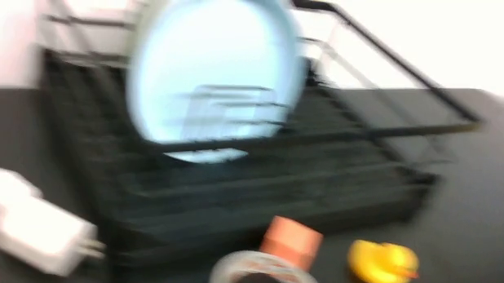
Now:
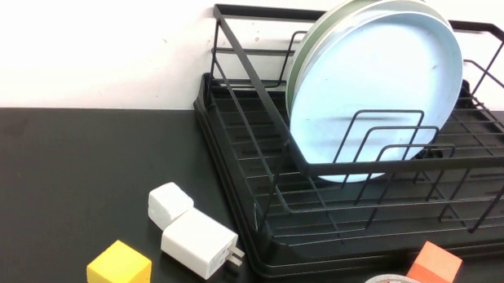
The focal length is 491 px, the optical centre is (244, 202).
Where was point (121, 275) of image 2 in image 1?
out of view
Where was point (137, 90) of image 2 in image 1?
out of view
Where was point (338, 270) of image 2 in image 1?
[202, 252]
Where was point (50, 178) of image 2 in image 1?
out of view
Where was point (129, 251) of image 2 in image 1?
out of view
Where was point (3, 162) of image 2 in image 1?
out of view
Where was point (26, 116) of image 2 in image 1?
out of view
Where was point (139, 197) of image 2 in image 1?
out of view
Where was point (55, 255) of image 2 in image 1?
out of view
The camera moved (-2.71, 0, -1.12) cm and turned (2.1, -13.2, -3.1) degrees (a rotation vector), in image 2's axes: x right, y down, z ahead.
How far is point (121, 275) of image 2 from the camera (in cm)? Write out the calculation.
Match in image 1: out of view, so can't triangulate
Depth ≈ 40.3 cm
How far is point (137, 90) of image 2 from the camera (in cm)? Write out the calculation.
Match in image 1: out of view, so can't triangulate
Depth ≈ 65.2 cm
